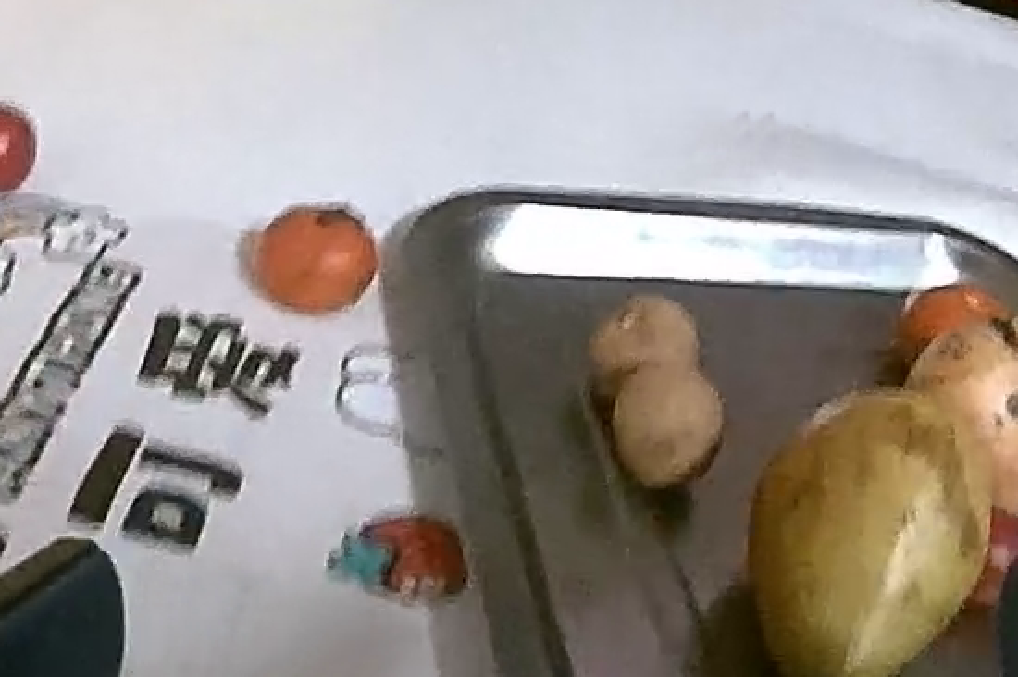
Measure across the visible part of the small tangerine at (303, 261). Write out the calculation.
Real size ~ 3.6 cm
Endpoints: (241, 261), (378, 261)
Size in the image = 378 - 241 = 137 px
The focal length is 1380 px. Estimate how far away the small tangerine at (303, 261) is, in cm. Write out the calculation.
Distance = focal length * real size / size in the image = 1380 * 3.6 / 137 = 36.3 cm
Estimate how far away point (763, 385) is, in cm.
37.0
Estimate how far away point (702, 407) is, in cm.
32.2
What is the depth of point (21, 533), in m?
0.27
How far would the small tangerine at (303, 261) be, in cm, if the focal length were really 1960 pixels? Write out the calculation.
Distance = focal length * real size / size in the image = 1960 * 3.6 / 137 = 51.5 cm
